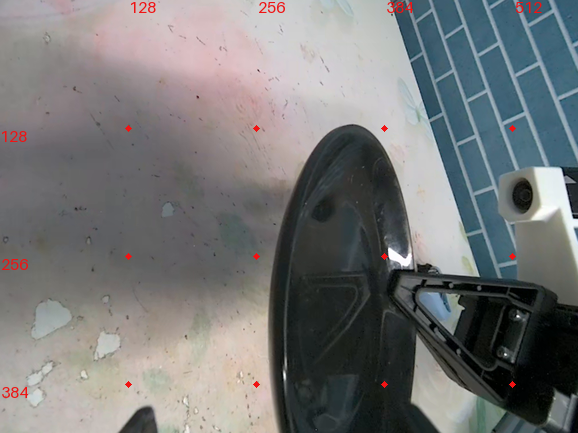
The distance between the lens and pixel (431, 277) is 23.3 centimetres.
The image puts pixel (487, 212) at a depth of 70.9 centimetres.
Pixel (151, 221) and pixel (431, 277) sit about 18.9 centimetres from each other.
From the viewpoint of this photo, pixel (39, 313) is 21.2 centimetres away.
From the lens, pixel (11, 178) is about 21.7 centimetres away.
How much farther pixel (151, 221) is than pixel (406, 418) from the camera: 18.2 centimetres.
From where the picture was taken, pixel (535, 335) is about 20.8 centimetres away.
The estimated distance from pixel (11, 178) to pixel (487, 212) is 71.4 centimetres.
